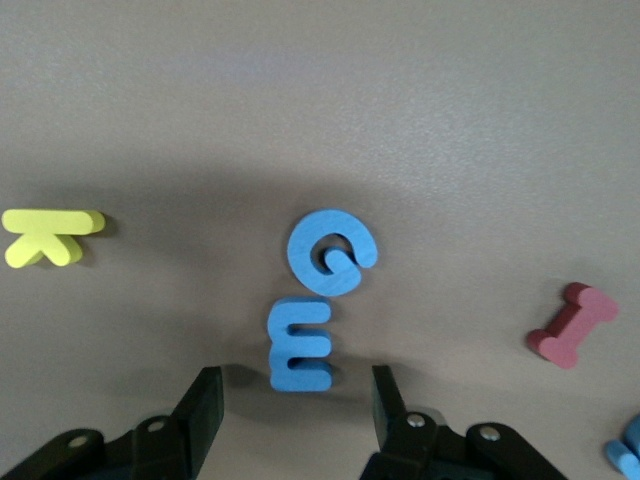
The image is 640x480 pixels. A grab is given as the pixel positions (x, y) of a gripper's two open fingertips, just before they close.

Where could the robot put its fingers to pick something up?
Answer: [[261, 254], [402, 246]]

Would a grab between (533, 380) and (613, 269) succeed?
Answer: Yes

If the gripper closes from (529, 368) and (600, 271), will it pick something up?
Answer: Yes

